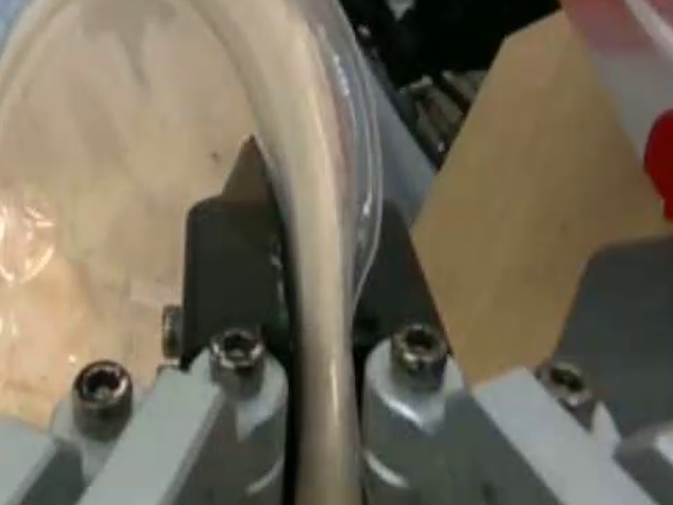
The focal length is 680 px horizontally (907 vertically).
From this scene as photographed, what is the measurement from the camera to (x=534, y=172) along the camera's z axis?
0.743 meters

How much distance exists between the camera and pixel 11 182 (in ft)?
0.622

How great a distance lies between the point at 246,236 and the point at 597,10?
15.85 inches

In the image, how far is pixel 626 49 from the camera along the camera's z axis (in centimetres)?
47.4

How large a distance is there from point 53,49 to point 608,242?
52.7 centimetres

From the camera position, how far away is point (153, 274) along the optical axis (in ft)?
0.584

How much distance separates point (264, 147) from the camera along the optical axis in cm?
13.0

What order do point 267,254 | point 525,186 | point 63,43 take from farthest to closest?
point 525,186
point 63,43
point 267,254

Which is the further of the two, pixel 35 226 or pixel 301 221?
pixel 35 226

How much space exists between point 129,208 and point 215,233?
69 mm

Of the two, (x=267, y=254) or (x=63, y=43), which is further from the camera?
(x=63, y=43)

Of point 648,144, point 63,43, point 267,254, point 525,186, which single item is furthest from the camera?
point 525,186

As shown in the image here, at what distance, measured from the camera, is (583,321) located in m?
0.575

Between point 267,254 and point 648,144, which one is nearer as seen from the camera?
point 267,254

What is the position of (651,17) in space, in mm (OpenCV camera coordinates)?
(177, -102, 413)

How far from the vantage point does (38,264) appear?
7.47 inches

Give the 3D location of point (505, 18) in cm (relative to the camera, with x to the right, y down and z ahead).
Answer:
(51.2, -54.6, 216.4)

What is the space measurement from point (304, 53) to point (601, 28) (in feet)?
1.298

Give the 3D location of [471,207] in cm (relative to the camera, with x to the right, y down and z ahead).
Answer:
(14.6, -4.0, 78.7)

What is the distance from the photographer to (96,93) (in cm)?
17.5

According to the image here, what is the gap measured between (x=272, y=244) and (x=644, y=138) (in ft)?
1.553

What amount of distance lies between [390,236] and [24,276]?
0.118 m

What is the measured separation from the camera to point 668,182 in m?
0.544
